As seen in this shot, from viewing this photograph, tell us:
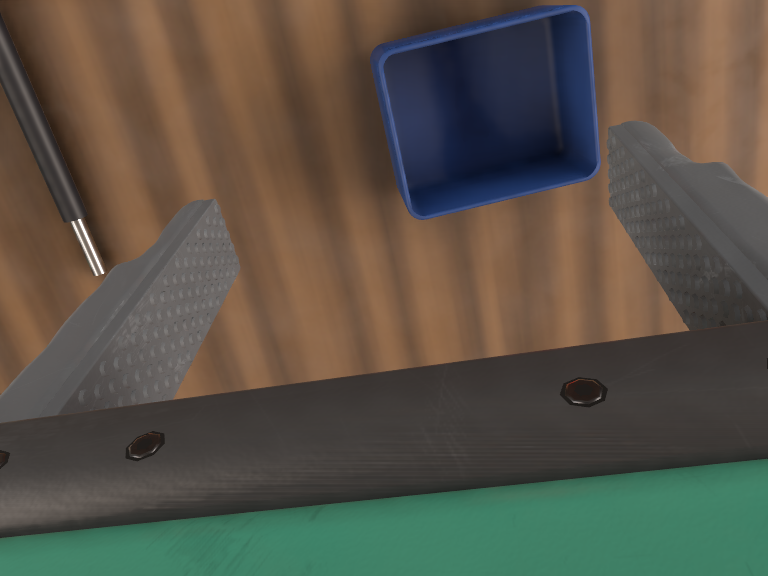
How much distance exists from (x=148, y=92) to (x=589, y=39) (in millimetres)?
266

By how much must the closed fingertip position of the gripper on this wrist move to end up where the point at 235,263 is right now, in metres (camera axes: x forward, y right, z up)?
(0.009, -0.053, -0.017)

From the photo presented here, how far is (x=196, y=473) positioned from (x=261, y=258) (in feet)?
1.276

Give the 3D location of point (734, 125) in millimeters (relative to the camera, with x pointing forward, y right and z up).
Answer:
(446, 245, 113)

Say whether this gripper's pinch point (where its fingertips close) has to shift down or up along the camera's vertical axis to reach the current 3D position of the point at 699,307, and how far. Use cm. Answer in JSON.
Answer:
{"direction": "down", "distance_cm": 2.8}

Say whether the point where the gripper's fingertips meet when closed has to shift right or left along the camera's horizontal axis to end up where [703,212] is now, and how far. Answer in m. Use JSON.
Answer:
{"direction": "right", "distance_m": 0.052}

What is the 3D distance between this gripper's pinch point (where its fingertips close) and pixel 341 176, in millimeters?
256

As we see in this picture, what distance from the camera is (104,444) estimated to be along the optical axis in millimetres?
77

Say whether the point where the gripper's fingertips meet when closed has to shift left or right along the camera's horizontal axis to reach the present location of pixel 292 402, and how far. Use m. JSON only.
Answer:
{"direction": "left", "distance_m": 0.019}

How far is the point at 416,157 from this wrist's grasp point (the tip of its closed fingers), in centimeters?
25.4

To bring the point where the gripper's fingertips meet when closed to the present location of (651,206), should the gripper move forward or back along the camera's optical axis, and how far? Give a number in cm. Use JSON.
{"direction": "back", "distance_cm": 4.6}

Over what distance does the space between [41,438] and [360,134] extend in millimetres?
363

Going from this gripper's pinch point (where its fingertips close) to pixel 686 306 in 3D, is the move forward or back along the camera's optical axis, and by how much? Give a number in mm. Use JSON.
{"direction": "back", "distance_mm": 57}

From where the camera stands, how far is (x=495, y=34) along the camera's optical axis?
403 millimetres

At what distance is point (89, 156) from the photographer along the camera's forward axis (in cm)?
41.1

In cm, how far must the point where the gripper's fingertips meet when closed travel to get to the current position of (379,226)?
26.6

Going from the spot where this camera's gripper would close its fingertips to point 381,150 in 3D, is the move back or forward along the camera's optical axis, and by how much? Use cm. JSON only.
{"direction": "forward", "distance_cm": 24.4}

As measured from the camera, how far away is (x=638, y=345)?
7.2cm

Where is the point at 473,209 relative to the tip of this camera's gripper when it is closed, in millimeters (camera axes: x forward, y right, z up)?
(268, 56, 31)

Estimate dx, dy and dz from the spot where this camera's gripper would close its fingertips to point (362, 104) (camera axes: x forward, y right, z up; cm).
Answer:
(23.1, -2.2, 9.5)
